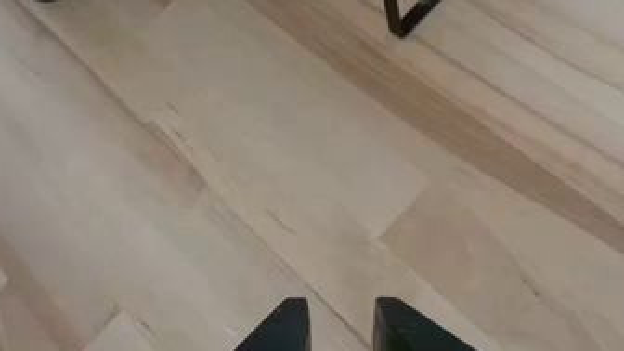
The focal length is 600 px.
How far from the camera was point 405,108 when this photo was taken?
1.256 feet

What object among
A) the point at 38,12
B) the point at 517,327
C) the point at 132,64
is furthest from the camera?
the point at 38,12

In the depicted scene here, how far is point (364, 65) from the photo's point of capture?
0.40m

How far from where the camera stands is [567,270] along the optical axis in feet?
1.06

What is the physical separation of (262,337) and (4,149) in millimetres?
420

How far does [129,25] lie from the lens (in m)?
0.46

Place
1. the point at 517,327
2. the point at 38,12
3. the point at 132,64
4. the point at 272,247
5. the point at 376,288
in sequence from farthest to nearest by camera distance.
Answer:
1. the point at 38,12
2. the point at 132,64
3. the point at 272,247
4. the point at 376,288
5. the point at 517,327

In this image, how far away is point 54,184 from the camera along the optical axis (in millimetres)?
419

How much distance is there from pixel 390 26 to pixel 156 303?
232mm

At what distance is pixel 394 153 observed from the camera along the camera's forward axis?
37.3 cm

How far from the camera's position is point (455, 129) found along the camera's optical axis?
370 millimetres

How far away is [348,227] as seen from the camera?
1.180 feet

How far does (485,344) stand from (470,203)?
80 millimetres

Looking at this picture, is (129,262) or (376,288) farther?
(129,262)

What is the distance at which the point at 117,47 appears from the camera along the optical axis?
1.499 feet

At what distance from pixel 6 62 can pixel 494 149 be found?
375 millimetres

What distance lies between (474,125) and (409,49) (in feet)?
0.23

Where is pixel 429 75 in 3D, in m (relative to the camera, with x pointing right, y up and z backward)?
(0.074, 0.063, -0.389)

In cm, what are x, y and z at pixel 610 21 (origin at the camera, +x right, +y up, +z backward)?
(18.0, 9.3, -37.6)

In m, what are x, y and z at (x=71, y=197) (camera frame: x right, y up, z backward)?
(-0.165, -0.016, -0.412)

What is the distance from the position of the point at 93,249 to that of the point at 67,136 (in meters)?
0.09

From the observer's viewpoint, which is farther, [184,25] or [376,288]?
[184,25]

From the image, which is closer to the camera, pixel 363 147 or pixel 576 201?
pixel 576 201
